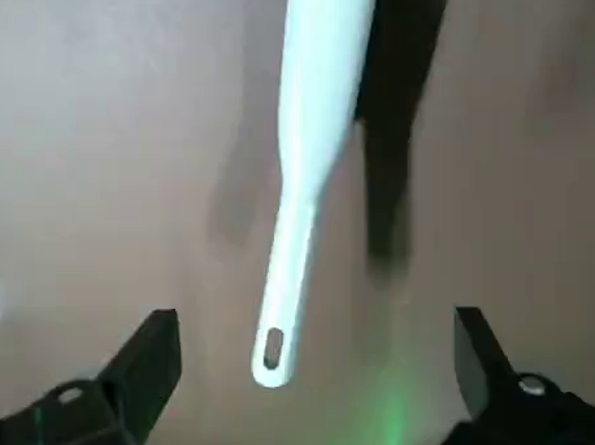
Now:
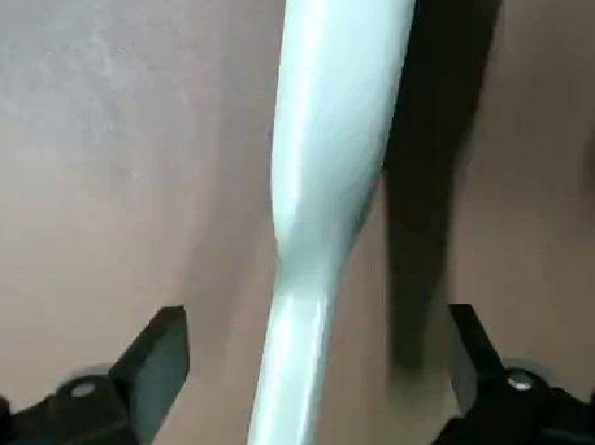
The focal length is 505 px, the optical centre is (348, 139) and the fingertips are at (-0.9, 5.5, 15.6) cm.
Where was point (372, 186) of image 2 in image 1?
[344, 145]
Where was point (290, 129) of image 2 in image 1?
[289, 111]
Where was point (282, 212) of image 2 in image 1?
[285, 157]
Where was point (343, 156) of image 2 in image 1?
[322, 136]
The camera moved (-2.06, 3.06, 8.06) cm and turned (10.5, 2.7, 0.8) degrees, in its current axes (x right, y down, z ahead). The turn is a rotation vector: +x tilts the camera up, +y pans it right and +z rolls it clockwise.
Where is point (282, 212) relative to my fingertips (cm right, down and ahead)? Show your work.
Match in image 1: (285, 157)
Lens distortion: small
Corrected for the turn = (285, 157) rotated by (-10.5, -2.7, -0.8) degrees = (260, 253)
Shift in y = 253 - 212 = 41 px
Pixels from centre = 253 - 139 = 114 px
Depth = (focal length · move down - pixels from centre · move ahead) / shift = (505 · 3.06 - 114 · 8.06) / 41 = (1545.3 - 918.84) / 41 = 626.46 / 41 = 15.3 cm
Right of the camera = (x - centre x) · depth / focal length = (282 - 348) · 15.3 / 505 = -2.0 cm
Down from the camera = (y - centre y) · depth / focal length = (212 - 139) · 15.3 / 505 = 2.2 cm
From the fingertips = (right, down, depth) - fingertips = (-2.0, 2.2, 15.3) - (-0.9, 5.5, 15.6) = (-1.1, -3.3, -0.3) cm
Would the fingertips close on that exact spot? no
